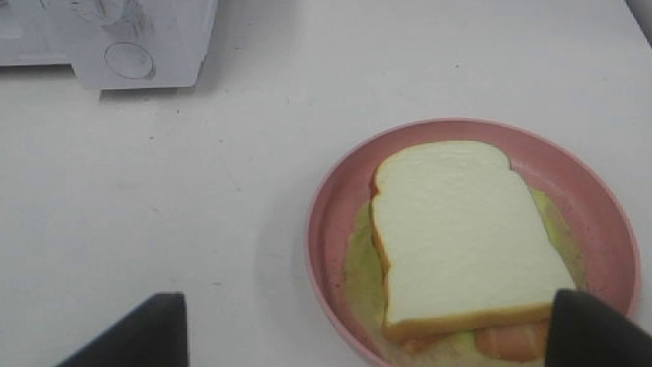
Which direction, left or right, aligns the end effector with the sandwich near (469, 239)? right
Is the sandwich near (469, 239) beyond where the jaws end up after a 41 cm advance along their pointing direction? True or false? false
